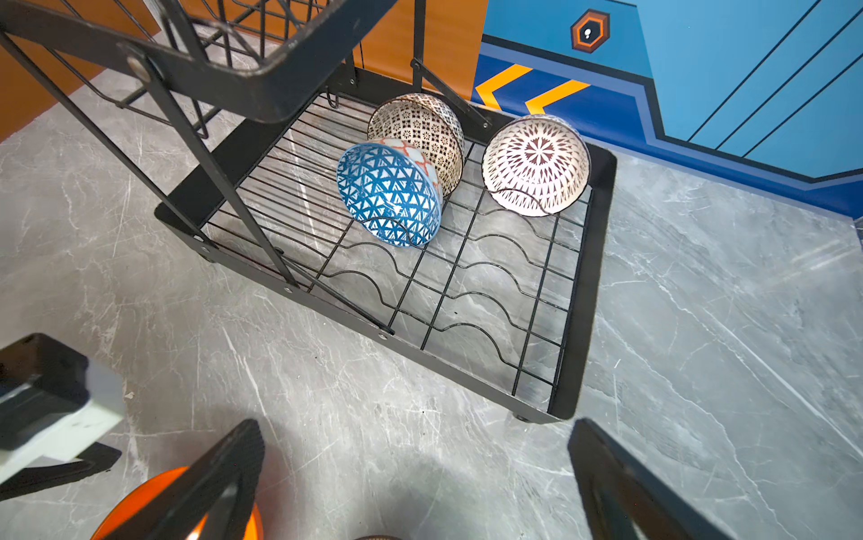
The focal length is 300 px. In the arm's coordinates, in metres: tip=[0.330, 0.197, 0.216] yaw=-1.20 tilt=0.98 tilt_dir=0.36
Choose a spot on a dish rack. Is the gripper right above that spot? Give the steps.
Dish rack: at (481, 302)
Spot straight below the gripper: (419, 443)
Error right in the image ~ 0.065 m
Error up in the image ~ 0.125 m
Image right, in the arm's axes = (cos(yaw), sin(yaw)) = (cos(-1.20), sin(-1.20)) = (0.362, -0.932)
Image up, in the arm's axes = (-sin(yaw), cos(yaw)) = (0.932, 0.362)
Move = error right * image right + error up * image up = 0.065 * (0.362, -0.932) + 0.125 * (0.932, 0.362) = (0.140, -0.015) m
Goal = tip + move = (0.330, 0.197) + (0.140, -0.015) = (0.470, 0.182) m
Distance to move = sqrt(0.140**2 + (-0.015)**2) = 0.141 m
Lined up (within 0.02 m)? 0.141 >= 0.02, so no
